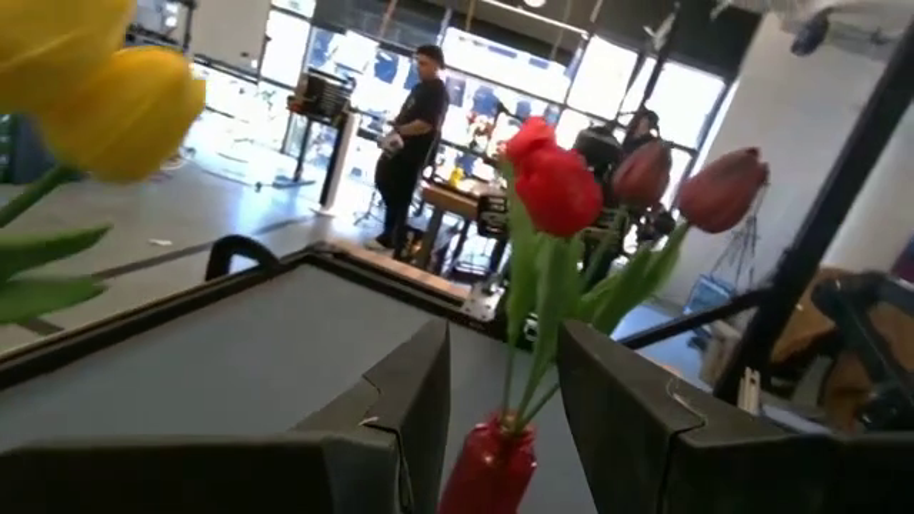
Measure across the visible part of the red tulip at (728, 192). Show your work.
Real span ≈ 3.0 cm
Opposite edges: (708, 166), (745, 215)
Apparent span = sqrt((745 - 708)^2 + (215 - 166)^2) = 61 px
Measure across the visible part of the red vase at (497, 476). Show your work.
Real span ≈ 4.8 cm
Opposite edges: (458, 459), (525, 488)
Apparent span = sqrt((525 - 458)^2 + (488 - 459)^2) = 73 px
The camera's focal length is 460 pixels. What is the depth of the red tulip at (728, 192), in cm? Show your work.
Distance = focal length * real span / apparent span = 460 * 3.0 / 61 = 22.6 cm
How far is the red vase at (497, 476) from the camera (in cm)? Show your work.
Distance = focal length * real span / apparent span = 460 * 4.8 / 73 = 30.2 cm
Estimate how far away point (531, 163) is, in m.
0.203
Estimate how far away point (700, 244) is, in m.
4.600
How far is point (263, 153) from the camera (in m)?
4.829
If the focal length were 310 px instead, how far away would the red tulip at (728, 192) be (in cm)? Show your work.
Distance = focal length * real span / apparent span = 310 * 3.0 / 61 = 15.2 cm
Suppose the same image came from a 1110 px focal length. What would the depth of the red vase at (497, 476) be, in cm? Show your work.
Distance = focal length * real span / apparent span = 1110 * 4.8 / 73 = 73.0 cm
